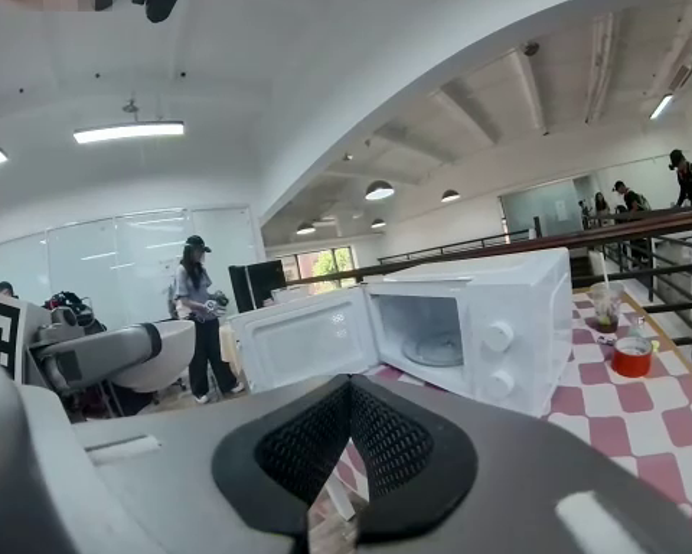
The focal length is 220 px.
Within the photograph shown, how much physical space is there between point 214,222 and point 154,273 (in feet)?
3.739

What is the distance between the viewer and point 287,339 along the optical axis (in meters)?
0.524

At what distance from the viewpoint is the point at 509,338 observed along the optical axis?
23.1 centimetres

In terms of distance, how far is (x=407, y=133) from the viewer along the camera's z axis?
13.241 ft

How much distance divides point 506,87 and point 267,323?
5028 mm

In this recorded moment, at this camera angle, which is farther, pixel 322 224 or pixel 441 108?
pixel 322 224

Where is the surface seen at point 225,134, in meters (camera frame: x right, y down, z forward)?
(-2.007, -2.310, 2.924)

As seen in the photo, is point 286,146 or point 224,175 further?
point 224,175

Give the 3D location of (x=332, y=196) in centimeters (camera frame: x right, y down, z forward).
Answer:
(-39.7, -226.0, 590.6)

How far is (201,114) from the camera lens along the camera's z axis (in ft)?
7.574

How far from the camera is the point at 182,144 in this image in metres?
2.590

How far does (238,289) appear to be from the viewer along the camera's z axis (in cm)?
158.9

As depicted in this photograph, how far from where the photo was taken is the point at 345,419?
0.336ft

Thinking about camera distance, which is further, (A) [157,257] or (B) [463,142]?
(B) [463,142]

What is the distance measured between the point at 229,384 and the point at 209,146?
3.461 m

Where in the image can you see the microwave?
[467,325]

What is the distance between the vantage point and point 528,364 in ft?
0.731

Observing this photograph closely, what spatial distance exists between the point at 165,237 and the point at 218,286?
42.09 inches
